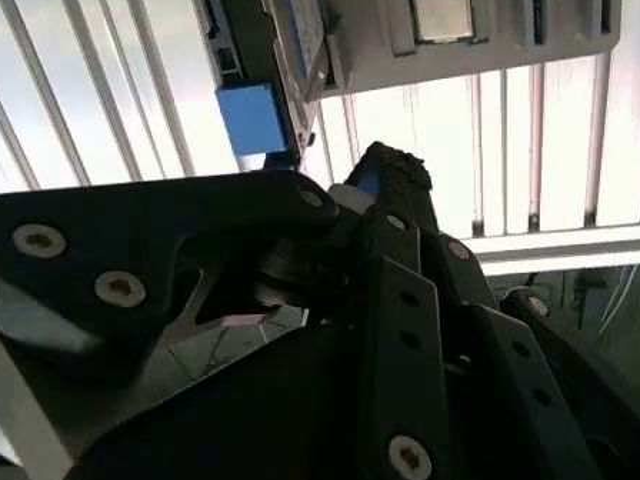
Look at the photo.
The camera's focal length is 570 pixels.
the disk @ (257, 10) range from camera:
0.189 meters
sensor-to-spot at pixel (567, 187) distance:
0.383 meters
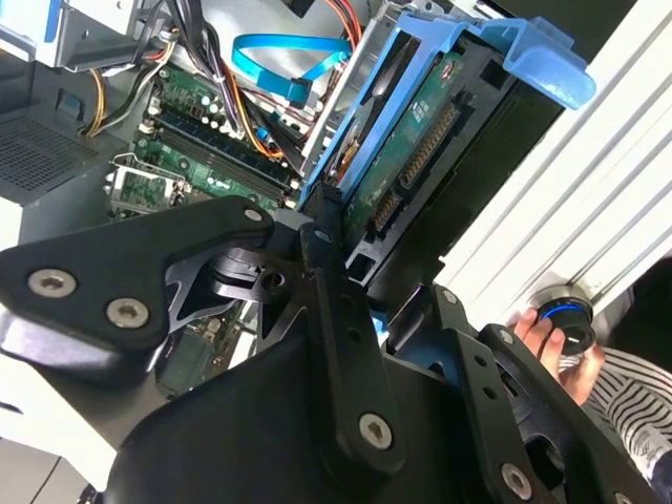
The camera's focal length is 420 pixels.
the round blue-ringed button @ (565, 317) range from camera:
0.448 meters
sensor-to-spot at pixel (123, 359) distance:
0.062 meters
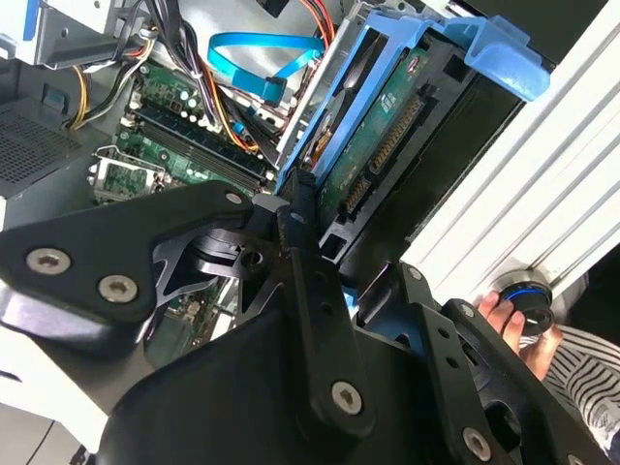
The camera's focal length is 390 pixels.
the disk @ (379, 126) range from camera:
0.126 meters
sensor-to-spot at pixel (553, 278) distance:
0.463 meters
